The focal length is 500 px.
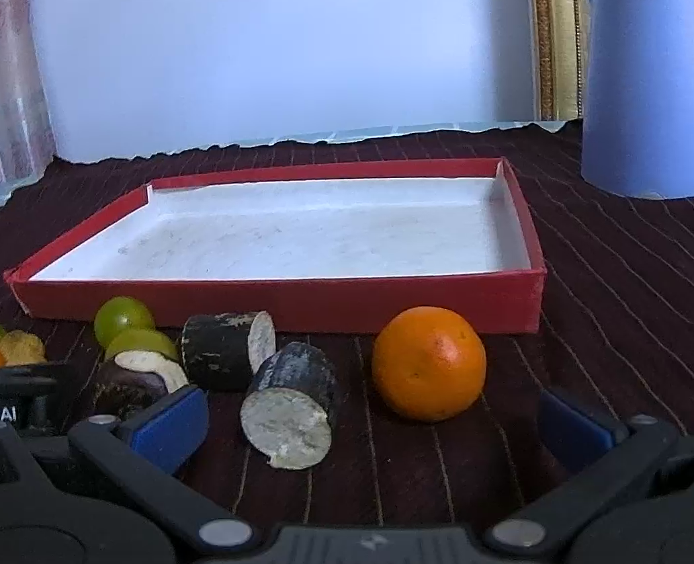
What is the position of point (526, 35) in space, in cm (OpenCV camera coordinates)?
(32.2, -44.8, 78.9)

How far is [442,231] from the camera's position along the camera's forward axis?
0.335 m

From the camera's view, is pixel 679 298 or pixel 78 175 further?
pixel 78 175

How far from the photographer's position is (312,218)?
38.5 cm

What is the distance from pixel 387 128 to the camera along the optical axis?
70.7 centimetres

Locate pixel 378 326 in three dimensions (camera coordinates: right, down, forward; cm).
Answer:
(1.5, 2.1, 23.4)

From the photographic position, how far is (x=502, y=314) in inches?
8.58

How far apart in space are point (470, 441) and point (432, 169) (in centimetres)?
25.9

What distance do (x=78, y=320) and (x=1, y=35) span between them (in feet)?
4.078

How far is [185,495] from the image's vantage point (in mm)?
67

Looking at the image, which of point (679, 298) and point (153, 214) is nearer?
point (679, 298)

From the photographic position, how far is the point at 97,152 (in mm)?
1154

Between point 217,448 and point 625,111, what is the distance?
1.245ft

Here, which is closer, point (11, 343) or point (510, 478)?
point (510, 478)

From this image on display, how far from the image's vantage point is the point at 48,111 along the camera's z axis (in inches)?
44.81

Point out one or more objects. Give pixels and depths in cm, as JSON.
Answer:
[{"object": "blue kettle", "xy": [668, 68], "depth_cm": 30.7}]

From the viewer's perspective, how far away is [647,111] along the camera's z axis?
330 millimetres

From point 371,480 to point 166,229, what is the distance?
0.320 meters
